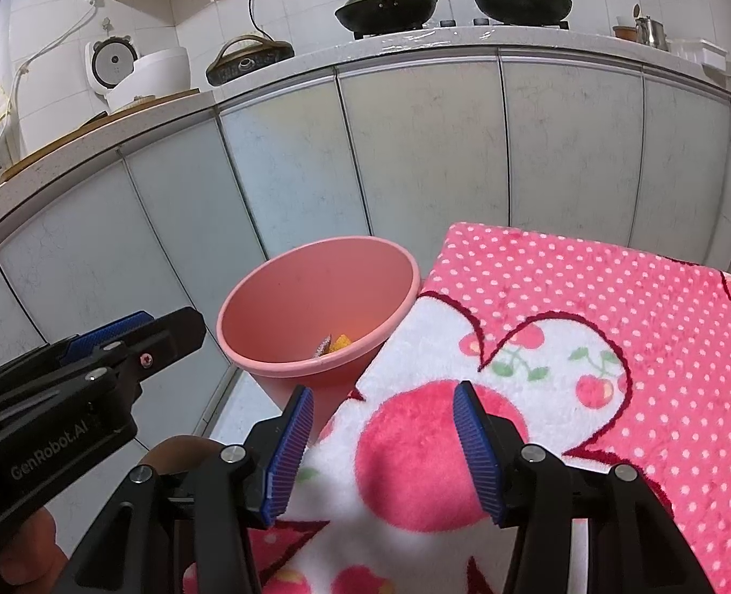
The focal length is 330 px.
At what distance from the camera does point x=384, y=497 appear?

16.6 cm

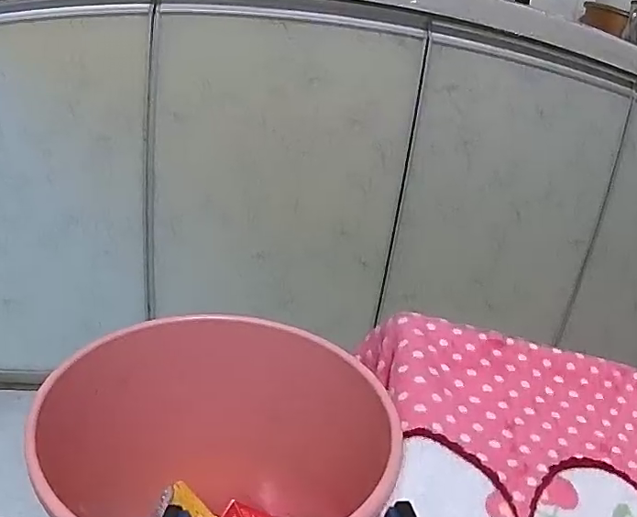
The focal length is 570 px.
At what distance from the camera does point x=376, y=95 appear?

82.2 cm

